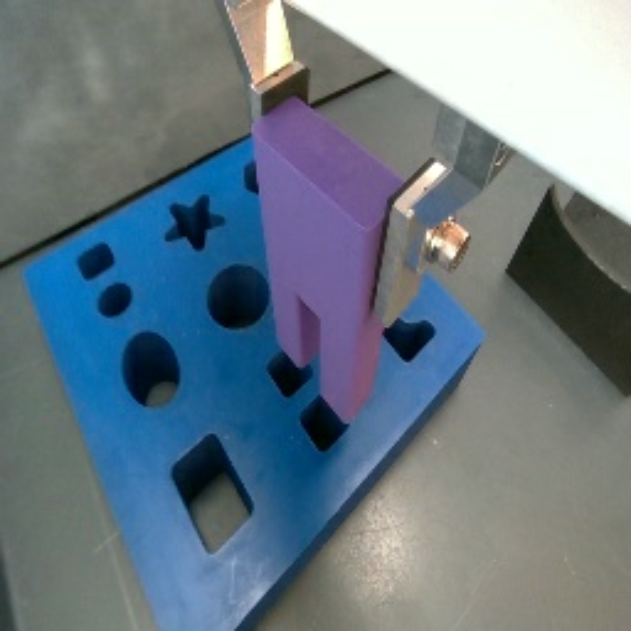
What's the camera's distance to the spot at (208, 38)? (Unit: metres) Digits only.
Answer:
0.38
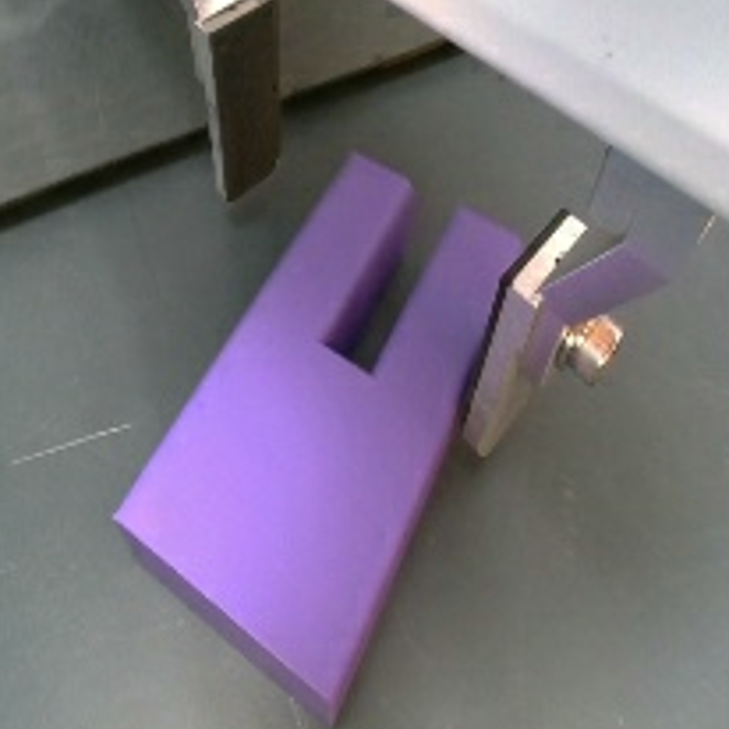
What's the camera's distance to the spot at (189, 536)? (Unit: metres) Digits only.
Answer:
0.11
